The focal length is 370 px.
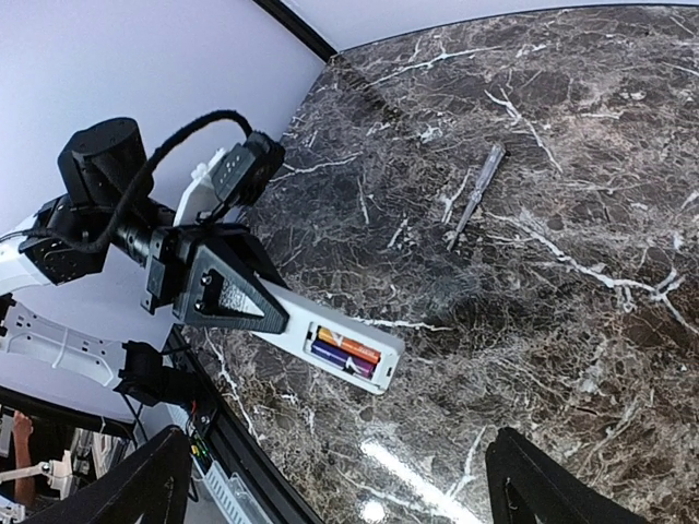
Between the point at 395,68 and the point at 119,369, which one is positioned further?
the point at 395,68

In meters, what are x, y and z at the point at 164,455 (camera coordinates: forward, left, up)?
(0.078, 0.044, -0.048)

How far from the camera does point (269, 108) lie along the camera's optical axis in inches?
30.37

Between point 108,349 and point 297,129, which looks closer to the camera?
point 108,349

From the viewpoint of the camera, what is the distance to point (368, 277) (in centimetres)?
43.0

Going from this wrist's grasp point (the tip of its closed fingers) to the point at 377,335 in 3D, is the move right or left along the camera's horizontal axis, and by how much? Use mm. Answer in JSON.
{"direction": "right", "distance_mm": 23}

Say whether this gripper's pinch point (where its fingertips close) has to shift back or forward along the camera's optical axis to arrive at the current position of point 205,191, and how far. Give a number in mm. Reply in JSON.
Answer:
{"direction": "forward", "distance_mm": 156}

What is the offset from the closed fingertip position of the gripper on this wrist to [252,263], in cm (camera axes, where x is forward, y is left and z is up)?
(17.6, 6.4, 5.2)

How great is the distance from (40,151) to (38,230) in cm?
40.6

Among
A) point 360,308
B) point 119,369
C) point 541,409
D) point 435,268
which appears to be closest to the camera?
point 541,409

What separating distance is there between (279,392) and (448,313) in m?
0.242

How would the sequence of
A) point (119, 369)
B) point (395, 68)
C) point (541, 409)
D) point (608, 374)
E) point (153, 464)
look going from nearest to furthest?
point (153, 464) < point (608, 374) < point (541, 409) < point (119, 369) < point (395, 68)

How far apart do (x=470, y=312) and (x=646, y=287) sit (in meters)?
0.159

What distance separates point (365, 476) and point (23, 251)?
0.391 m

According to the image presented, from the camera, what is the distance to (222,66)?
0.685 meters

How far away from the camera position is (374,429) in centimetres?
34.3

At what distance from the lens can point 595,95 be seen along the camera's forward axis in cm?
30.4

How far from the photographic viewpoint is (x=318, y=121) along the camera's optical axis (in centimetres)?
67.3

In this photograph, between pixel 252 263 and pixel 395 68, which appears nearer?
pixel 252 263

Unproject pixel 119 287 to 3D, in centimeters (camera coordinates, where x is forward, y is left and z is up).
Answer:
(67.0, 44.5, -5.0)

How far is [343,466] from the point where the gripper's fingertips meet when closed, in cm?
29.9

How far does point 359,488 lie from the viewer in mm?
323

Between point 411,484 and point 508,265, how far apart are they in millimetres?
217

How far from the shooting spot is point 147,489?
68 millimetres

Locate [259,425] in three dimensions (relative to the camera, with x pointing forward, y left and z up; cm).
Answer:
(45.5, 10.5, -21.4)

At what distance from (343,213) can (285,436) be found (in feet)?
0.986

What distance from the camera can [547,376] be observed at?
0.255m
